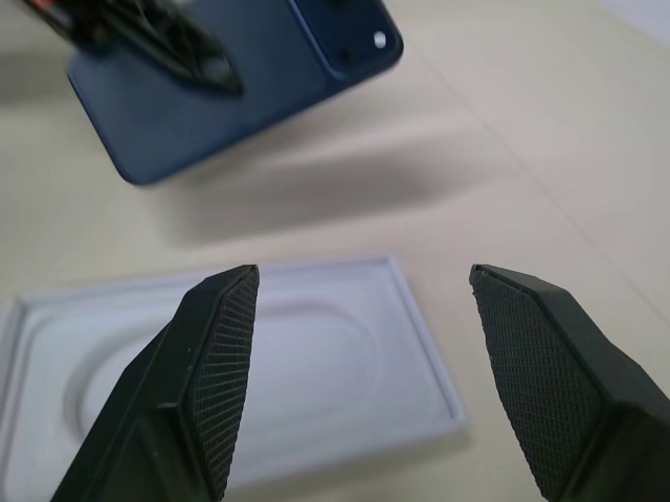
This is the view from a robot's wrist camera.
<question>Looking at this photo, is the surface at (x=309, y=480) or the surface at (x=600, y=344) farther from where the picture was taken?
[A] the surface at (x=600, y=344) [B] the surface at (x=309, y=480)</question>
<answer>[B]</answer>
<question>Looking at this photo, is the surface at (x=541, y=293) or the surface at (x=252, y=175) farther from where the picture was taken?
[A] the surface at (x=252, y=175) [B] the surface at (x=541, y=293)</question>
<answer>[A]</answer>
<question>Looking at this photo, is the surface at (x=204, y=257) or the surface at (x=403, y=469) farther from where the picture was taken?
[A] the surface at (x=403, y=469) [B] the surface at (x=204, y=257)</question>
<answer>[B]</answer>
<question>Does the surface at (x=192, y=75) lie beyond 12 centimeters of the camera?
[A] No [B] Yes</question>
<answer>[B]</answer>
